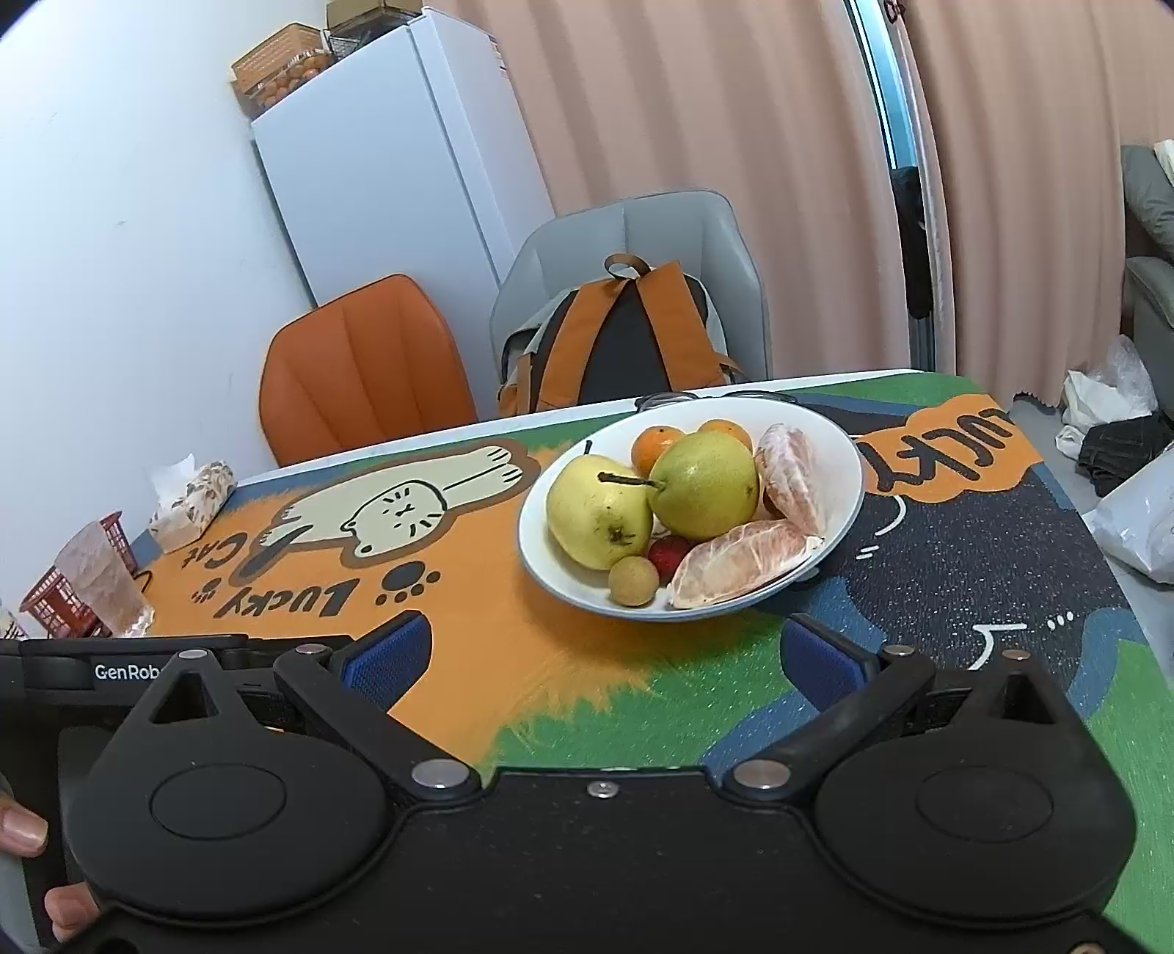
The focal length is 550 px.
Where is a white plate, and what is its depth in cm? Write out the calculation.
Pixel: (837, 461)
Edge pixels: (518, 538), (863, 481)
Size in the image = sqrt((863 - 518)**2 + (538 - 481)**2) = 350 px
Actual size ~ 19.8 cm
Depth = focal length * actual size / size in the image = 550 * 19.8 / 350 = 31.1 cm
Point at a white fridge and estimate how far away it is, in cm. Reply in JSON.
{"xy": [401, 160], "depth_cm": 95.6}
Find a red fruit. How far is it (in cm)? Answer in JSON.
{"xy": [666, 551], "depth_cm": 29.2}
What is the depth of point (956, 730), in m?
0.057
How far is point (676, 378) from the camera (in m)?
0.693
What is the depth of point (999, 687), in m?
0.067
